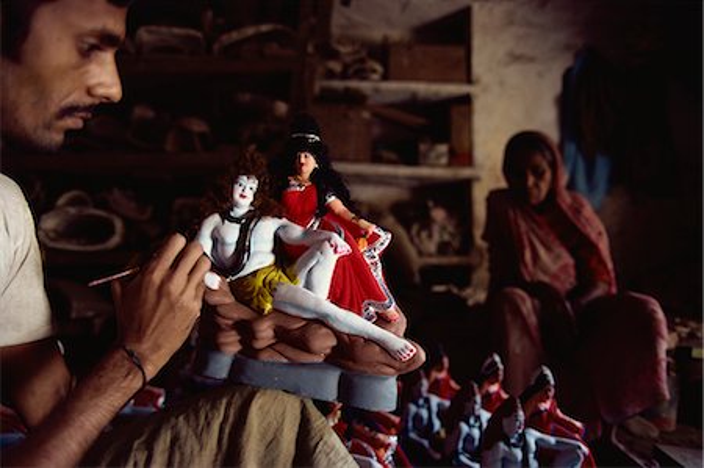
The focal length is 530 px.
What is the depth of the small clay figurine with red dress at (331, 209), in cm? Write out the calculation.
Endpoints: (292, 127), (396, 321)
Physical size ≈ 37.4 cm
Size in pixels = √((396 − 292)² + (321 − 127)²) = 220 px
Distance from the camera = focal length × physical size / size in pixels = 530 × 37.4 / 220 = 90.1 cm
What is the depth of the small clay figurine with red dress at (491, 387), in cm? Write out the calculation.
Endpoints: (488, 355), (496, 409)
Physical size ≈ 13.1 cm
Size in pixels = √((496 − 488)² + (409 − 355)²) = 55 px
Distance from the camera = focal length × physical size / size in pixels = 530 × 13.1 / 55 = 126.2 cm
